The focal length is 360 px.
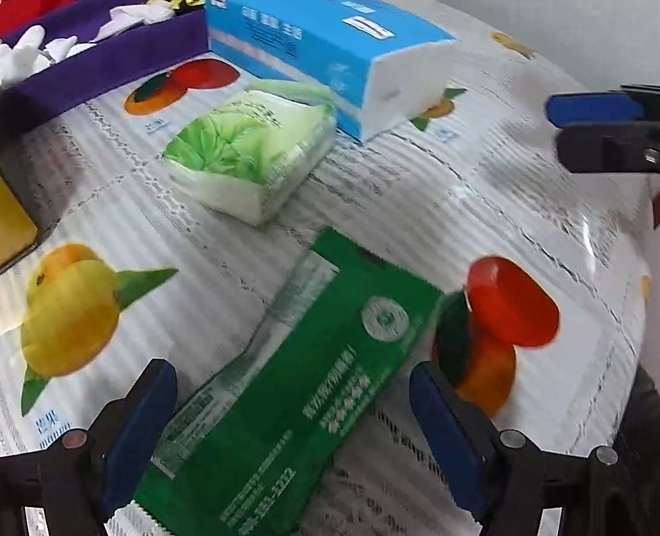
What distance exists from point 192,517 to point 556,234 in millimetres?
213

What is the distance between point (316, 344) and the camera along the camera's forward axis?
0.123 m

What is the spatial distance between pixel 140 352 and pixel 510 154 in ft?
0.767

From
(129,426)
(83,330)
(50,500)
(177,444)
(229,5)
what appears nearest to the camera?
(50,500)

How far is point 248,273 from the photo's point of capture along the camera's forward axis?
0.140m

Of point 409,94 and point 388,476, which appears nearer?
point 388,476

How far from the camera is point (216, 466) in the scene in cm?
9.5

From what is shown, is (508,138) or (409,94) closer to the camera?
(409,94)

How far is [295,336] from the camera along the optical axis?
124 millimetres

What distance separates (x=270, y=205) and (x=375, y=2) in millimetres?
157

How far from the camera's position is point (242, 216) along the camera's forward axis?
0.146 m

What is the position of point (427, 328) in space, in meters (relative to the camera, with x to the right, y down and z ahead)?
(0.038, 0.023, 0.137)

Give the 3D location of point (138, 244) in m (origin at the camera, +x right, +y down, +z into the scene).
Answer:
(-0.083, -0.010, 0.142)

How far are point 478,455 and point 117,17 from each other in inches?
15.89

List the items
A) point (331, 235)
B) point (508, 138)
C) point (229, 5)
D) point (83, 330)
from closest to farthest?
point (83, 330) → point (331, 235) → point (229, 5) → point (508, 138)

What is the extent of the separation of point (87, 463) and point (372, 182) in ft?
0.528

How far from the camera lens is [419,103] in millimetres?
204

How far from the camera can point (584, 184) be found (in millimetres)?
205

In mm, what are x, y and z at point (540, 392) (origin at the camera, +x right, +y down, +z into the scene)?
(90, 51, 128)

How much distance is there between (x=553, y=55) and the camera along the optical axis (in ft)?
1.471

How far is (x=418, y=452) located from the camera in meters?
0.112

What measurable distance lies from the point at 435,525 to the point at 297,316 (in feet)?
0.301
